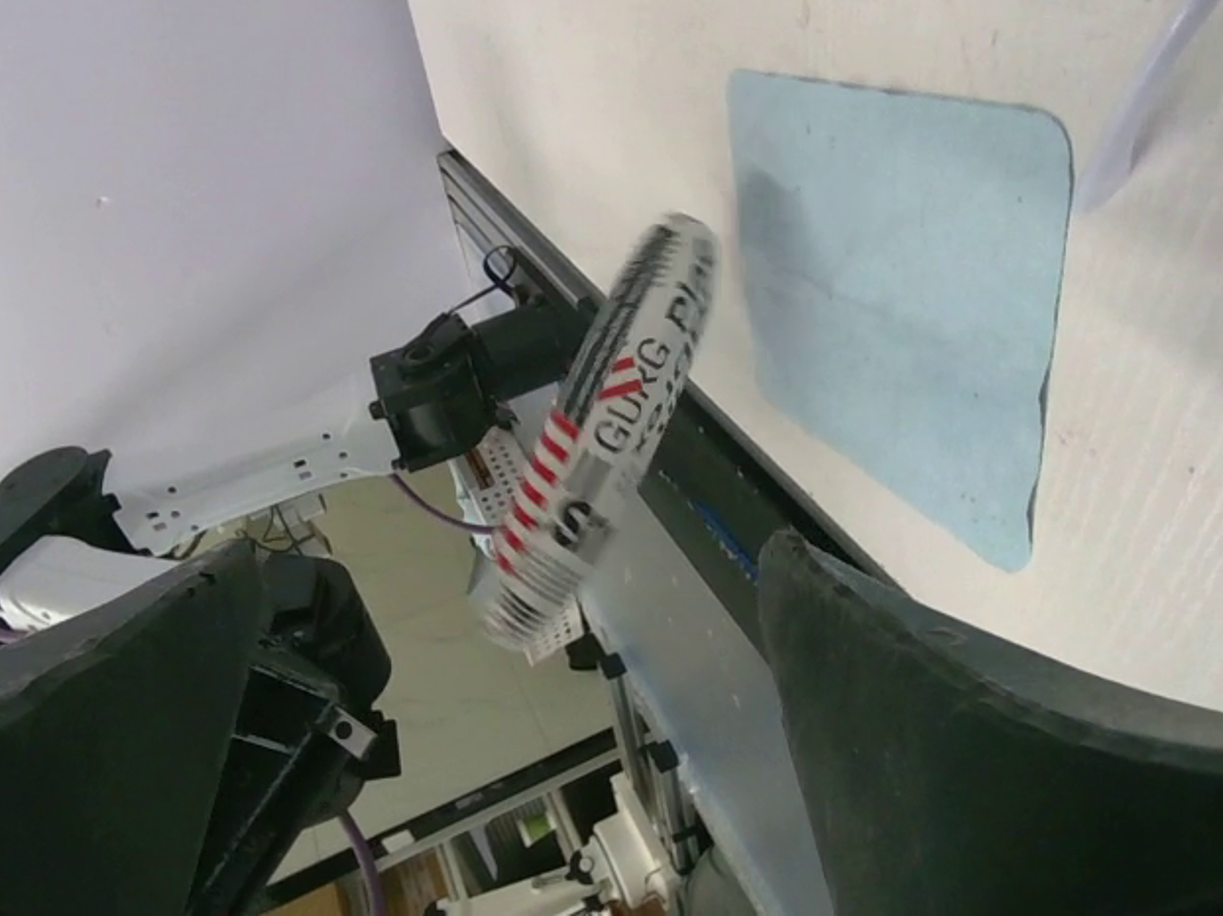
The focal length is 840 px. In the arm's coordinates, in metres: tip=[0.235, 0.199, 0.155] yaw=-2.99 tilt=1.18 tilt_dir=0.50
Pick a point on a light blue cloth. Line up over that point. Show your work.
Light blue cloth: pixel (899, 187)
Spot straight below the gripper: (1142, 271)
Error right in the picture ≈ -0.059 m
Error up in the picture ≈ -0.041 m (measured parallel to the ground, though from here the point appears above the landing spot)
Picture right, in the arm's axes = (cos(yaw), sin(yaw)) = (cos(-2.99), sin(-2.99)) = (-0.989, -0.151)
Picture up, in the arm's axes = (-sin(yaw), cos(yaw)) = (0.151, -0.989)
Move = error right · picture right + error up · picture up = -0.059 · (-0.989, -0.151) + (-0.041) · (0.151, -0.989) = (0.052, 0.049) m
Target = tip + move = (0.235, 0.199) + (0.052, 0.049) = (0.287, 0.248) m
Length of the move = √(0.052² + 0.049²) = 0.071 m
Lined up before moving (within 0.02 m)? 0.071 ≥ 0.02, so no
